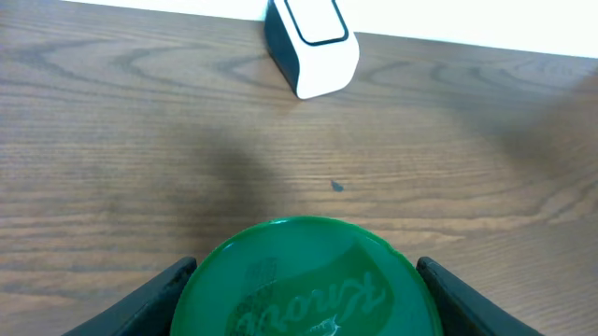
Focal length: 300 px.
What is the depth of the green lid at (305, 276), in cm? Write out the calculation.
Actual size ≈ 6.1 cm
Edge pixels: (192, 276), (419, 276)
Size in the image = 419 - 192 = 227 px
Depth = focal length * actual size / size in the image = 300 * 6.1 / 227 = 8.1 cm
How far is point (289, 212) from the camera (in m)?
0.300
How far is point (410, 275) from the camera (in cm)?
8.1
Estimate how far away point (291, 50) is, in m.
0.345
